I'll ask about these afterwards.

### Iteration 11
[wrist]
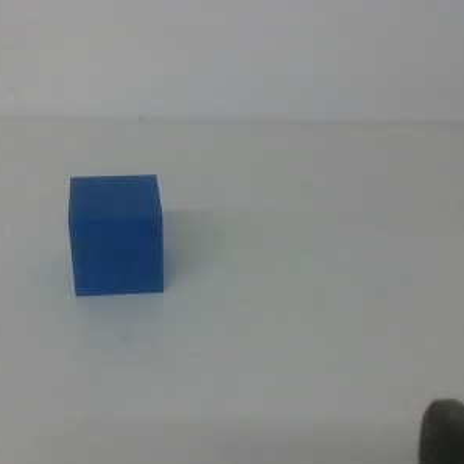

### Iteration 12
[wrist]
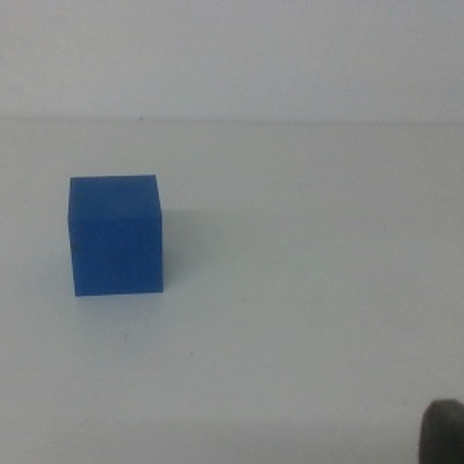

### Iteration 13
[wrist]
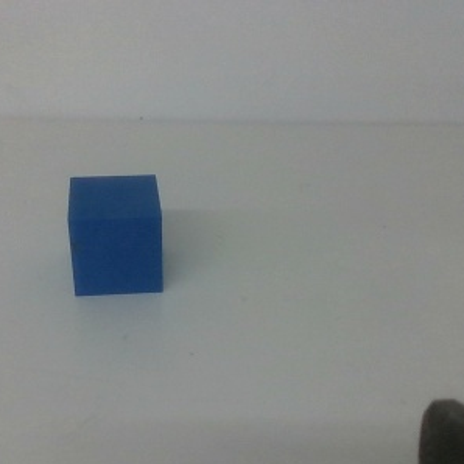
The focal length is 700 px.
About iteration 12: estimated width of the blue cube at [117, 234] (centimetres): 4.9
